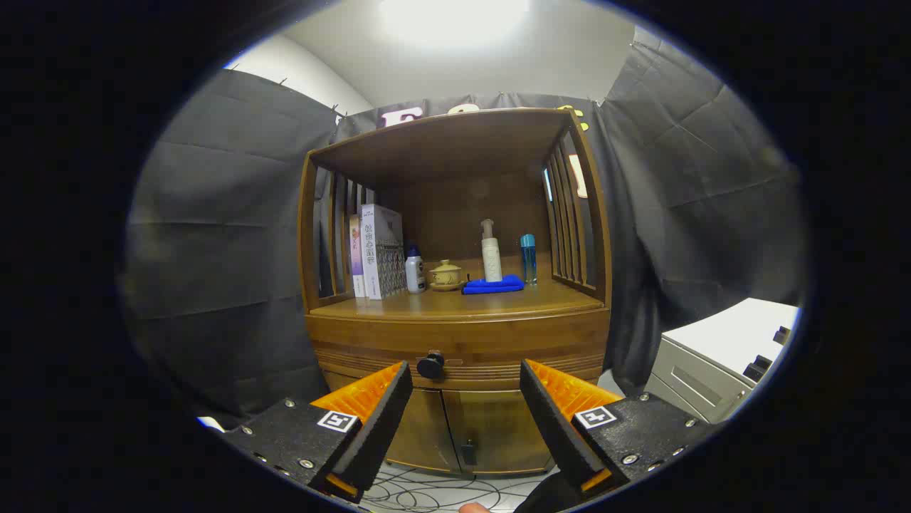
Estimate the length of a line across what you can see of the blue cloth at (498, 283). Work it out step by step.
Actual span: about 13.1 cm
Endpoints: (463, 287), (522, 281)
Apparent span = sqrt((522 - 463)^2 + (287 - 281)^2) = 59 px
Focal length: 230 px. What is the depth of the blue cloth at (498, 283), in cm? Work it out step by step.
Distance from the camera = focal length * actual span / apparent span = 230 * 13.1 / 59 = 51.1 cm
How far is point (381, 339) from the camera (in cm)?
34.9
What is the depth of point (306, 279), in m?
0.381
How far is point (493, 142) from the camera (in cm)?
43.4
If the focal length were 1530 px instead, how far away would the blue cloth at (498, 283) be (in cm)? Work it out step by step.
Distance from the camera = focal length * actual span / apparent span = 1530 * 13.1 / 59 = 339.7 cm
